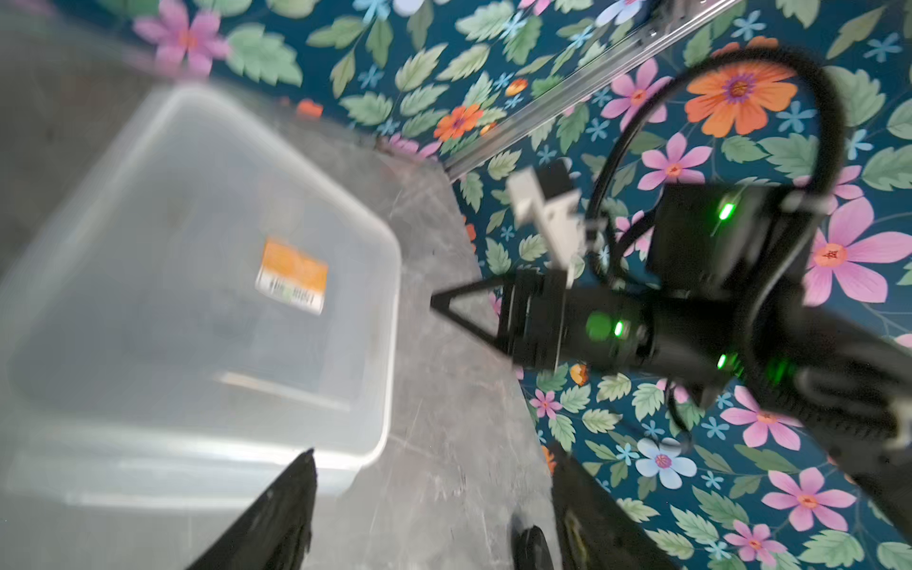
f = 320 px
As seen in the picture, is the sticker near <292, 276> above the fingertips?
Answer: Yes.
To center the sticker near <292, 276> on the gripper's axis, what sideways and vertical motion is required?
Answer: Go 12.8 cm left and 2.8 cm down.
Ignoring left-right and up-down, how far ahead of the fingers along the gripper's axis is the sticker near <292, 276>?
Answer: 18.7 cm or so.
